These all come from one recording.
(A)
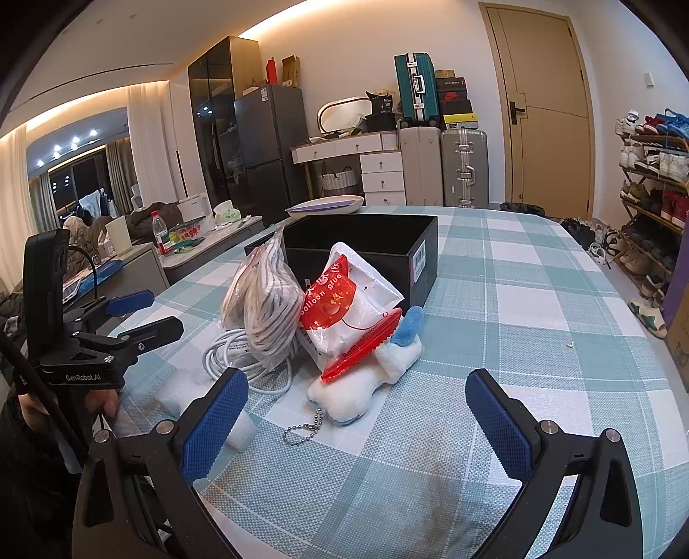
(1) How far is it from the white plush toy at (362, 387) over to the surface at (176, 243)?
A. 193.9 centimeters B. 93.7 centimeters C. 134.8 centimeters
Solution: C.
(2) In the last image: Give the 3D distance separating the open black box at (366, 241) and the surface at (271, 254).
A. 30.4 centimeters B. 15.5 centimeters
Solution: B.
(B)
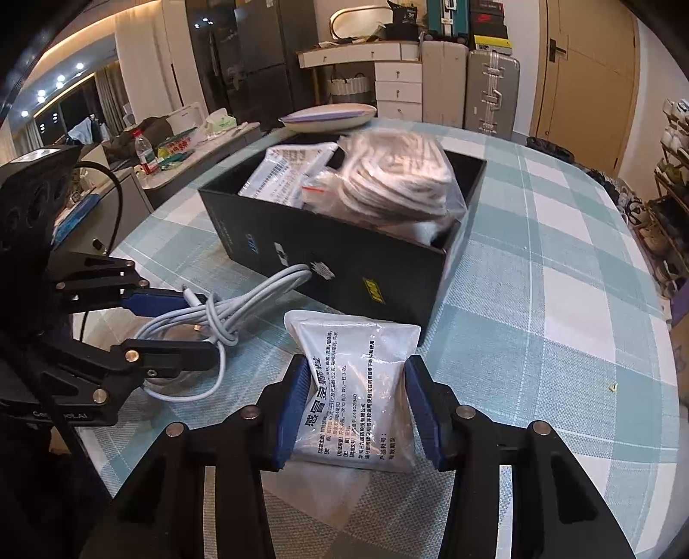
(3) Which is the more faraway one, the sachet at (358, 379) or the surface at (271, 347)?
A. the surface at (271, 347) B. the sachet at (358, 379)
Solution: A.
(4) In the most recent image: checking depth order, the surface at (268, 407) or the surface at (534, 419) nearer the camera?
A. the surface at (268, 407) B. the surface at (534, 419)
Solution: A.
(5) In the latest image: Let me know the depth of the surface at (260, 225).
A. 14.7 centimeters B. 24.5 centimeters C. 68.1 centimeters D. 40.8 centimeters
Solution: A.
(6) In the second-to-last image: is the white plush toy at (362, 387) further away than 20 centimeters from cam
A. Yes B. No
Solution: B.
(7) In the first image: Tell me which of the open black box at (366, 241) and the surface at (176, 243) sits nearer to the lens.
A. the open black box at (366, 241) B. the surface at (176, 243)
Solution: A.
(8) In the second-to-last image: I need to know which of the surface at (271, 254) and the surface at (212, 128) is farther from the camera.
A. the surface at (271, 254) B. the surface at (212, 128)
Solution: B.
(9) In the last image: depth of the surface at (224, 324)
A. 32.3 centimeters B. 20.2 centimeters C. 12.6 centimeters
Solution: C.
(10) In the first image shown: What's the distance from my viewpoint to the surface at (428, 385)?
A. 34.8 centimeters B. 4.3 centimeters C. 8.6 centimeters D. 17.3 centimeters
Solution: D.
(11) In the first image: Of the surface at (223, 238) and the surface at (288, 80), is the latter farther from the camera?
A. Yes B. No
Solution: A.
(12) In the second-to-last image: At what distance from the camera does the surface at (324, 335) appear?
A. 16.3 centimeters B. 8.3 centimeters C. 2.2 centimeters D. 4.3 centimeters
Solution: A.
